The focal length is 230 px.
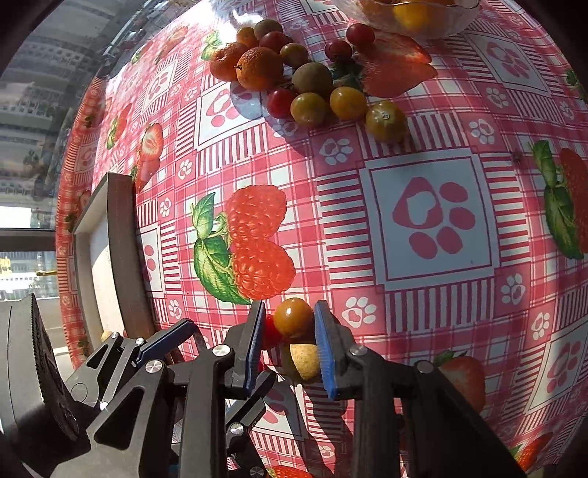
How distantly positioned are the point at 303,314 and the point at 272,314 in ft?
0.095

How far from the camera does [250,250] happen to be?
144 mm

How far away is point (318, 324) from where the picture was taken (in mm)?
101

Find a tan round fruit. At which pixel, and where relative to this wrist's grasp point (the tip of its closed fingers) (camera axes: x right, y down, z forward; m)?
(304, 360), offset (0.008, 0.026, -0.011)

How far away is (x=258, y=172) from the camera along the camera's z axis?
141 millimetres

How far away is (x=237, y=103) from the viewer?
5.87 inches

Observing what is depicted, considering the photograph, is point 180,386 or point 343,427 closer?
point 180,386

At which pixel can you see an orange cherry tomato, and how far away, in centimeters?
(293, 318), 11.2 centimeters

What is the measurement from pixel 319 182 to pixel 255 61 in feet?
0.310

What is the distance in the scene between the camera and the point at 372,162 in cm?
11.1

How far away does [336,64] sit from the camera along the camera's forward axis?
11.6 cm

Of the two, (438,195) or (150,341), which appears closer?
(438,195)

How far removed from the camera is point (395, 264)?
10.7 cm

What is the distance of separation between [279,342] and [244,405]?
0.146 ft

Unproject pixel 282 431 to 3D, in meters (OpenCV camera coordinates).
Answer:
(-0.005, 0.142, 0.136)

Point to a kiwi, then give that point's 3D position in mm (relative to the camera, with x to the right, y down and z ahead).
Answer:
[312, 78], at (14, -102, 104)

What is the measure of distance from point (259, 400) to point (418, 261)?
0.117m

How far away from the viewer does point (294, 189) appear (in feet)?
0.427

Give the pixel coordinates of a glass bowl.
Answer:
(415, 18)

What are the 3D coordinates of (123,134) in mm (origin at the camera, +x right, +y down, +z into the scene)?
(-250, -178, 240)

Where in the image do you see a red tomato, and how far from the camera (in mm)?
[271,332], 123 mm

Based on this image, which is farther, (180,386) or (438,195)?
(438,195)
